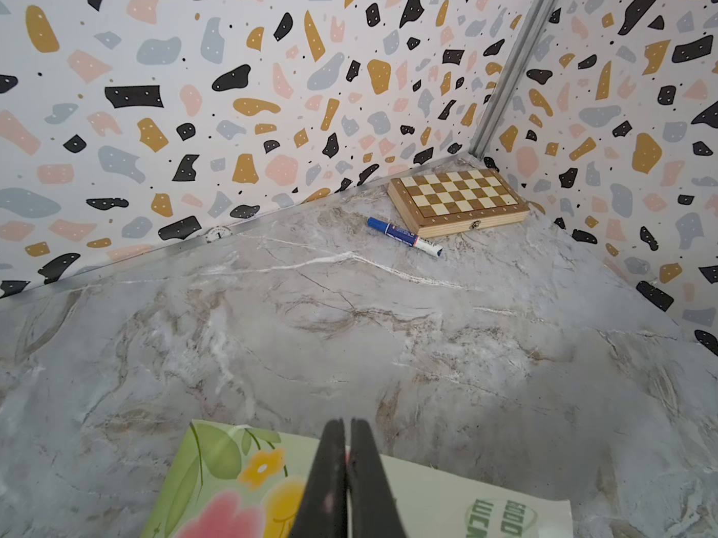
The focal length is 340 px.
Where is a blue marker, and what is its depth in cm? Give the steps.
Position in the image: (391, 229)
Endpoints: (368, 220), (440, 252)
Apparent size = sqrt((440 - 368)^2 + (252 - 220)^2) = 79 px
Physical size ≈ 12.8 cm
Depth = focal length * physical size / apparent size = 340 * 12.8 / 79 = 55.1 cm
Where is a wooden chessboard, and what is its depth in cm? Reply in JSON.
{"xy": [445, 203], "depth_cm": 61.0}
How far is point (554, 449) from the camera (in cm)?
40.2
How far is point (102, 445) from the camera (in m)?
0.336
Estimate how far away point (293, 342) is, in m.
0.435
